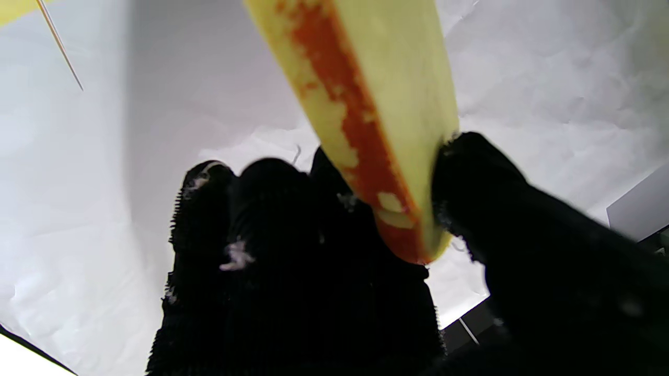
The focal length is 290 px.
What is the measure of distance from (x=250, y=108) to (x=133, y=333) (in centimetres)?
58.0

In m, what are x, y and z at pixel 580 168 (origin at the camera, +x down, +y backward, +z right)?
(-0.052, -0.665, 0.597)

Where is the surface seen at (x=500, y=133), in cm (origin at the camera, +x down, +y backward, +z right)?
(-12.4, -61.0, 37.3)

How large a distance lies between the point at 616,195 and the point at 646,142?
13.7 centimetres

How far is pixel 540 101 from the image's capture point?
60.2 cm

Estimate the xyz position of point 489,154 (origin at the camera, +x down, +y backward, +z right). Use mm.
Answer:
(-9, -73, 42)

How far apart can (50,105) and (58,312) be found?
1.375ft

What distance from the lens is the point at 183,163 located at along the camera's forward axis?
58.1 cm

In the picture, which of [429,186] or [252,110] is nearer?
[429,186]

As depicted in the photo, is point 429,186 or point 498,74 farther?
point 498,74

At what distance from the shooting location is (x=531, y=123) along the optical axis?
61.3 centimetres

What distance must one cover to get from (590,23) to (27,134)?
1.126 meters

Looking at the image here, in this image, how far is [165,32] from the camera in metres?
0.536

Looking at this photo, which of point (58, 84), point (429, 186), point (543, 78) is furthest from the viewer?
point (543, 78)

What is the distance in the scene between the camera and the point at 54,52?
49.8 cm

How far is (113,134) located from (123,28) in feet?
0.664

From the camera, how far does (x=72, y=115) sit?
0.534 m

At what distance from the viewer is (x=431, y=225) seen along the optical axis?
7.8 cm

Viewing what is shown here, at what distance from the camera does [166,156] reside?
58.0 centimetres

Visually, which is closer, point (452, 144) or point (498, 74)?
point (452, 144)

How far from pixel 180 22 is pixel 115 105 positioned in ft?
0.676

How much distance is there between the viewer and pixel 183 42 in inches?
21.16

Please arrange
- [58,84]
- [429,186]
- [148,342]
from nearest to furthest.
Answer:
[429,186] → [58,84] → [148,342]
